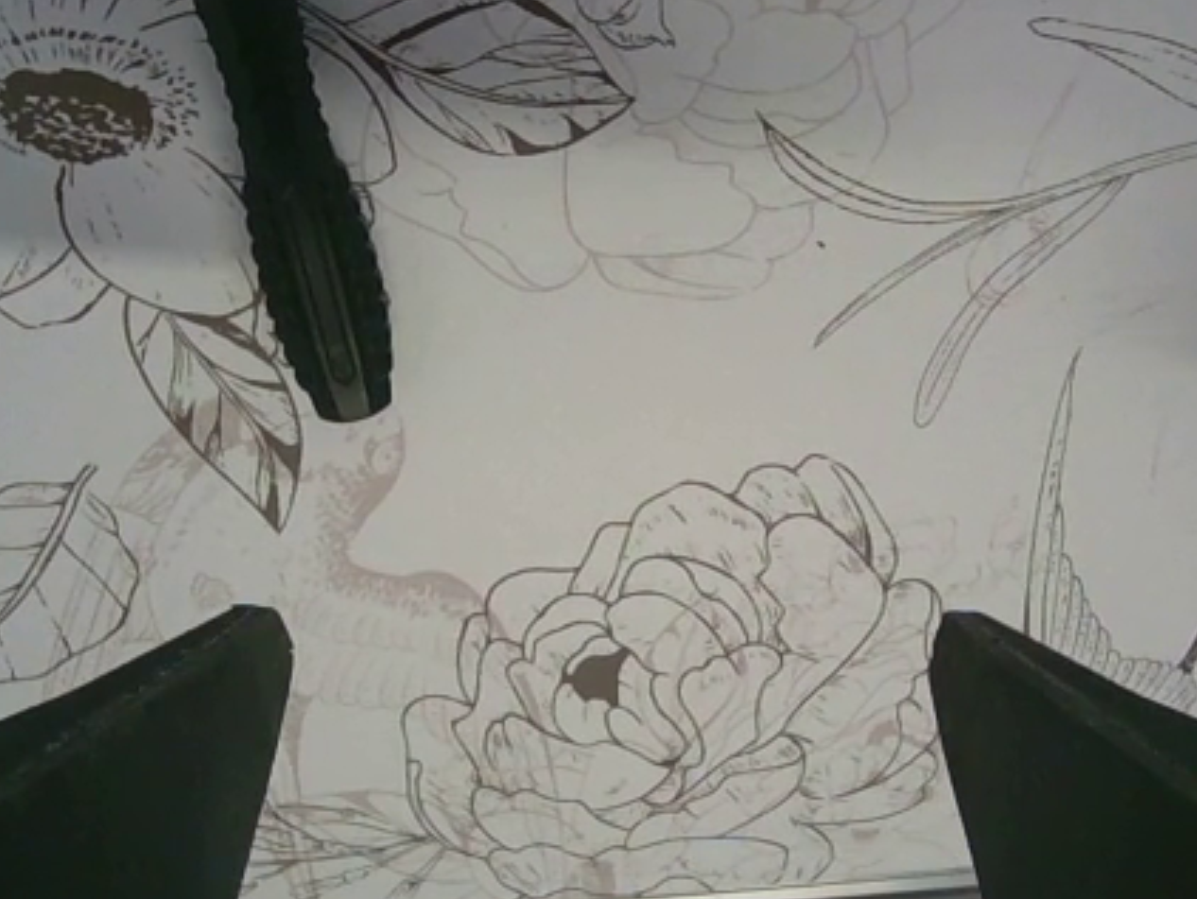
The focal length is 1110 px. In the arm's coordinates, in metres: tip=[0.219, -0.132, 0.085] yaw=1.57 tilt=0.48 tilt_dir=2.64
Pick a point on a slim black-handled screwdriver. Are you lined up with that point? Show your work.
Slim black-handled screwdriver: at (313, 245)
Spot straight below the gripper: (489, 409)
Error right in the picture: about -0.030 m
Error up in the picture: about 0.038 m
Picture right, in the arm's axes = (cos(yaw), sin(yaw)) = (cos(1.57), sin(1.57)) = (0.001, 1.000)
Picture up, in the arm's axes = (-sin(yaw), cos(yaw)) = (-1.000, 0.001)
Move = error right * picture right + error up * picture up = -0.030 * (0.001, 1.000) + 0.038 * (-1.000, 0.001) = (-0.038, -0.030) m
New position = tip + move = (0.219, -0.132) + (-0.038, -0.030) = (0.181, -0.162) m
Distance to move = sqrt((-0.038)^2 + (-0.030)^2) = 0.048 m
Lined up (within 0.02 m)? 0.048 >= 0.02, so no
